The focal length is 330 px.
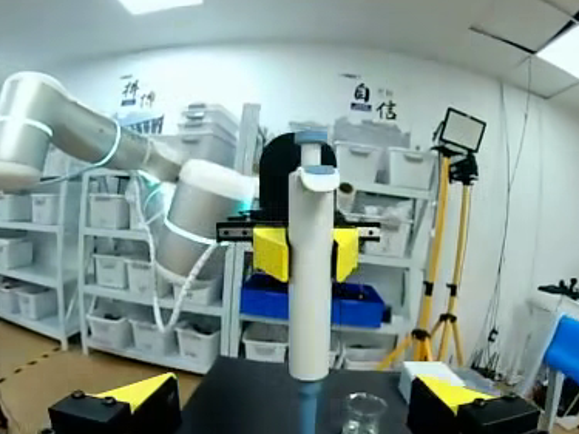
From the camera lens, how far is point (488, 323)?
7.333ft

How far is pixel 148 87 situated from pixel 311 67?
1403 millimetres

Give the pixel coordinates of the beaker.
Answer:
[362,425]

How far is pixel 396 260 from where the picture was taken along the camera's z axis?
6.011 ft

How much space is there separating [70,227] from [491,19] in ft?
11.88

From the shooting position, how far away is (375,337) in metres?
2.18

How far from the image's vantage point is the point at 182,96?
252.0 cm

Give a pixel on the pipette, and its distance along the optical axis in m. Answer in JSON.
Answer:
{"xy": [311, 277], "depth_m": 0.173}

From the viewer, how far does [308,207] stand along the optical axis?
17.1 cm

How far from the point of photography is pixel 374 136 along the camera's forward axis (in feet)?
7.83

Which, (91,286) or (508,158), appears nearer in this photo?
(91,286)

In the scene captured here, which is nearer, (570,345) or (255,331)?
(570,345)

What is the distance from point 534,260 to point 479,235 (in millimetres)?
661

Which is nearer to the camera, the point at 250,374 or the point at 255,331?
the point at 250,374

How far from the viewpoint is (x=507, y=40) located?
5.770ft

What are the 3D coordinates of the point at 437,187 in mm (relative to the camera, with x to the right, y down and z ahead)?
(883, -198, 1814)

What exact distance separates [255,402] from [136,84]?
288.8 cm

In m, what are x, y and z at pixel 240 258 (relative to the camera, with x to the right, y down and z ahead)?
(-0.294, 0.244, 1.912)

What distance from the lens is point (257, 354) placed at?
1.92 m
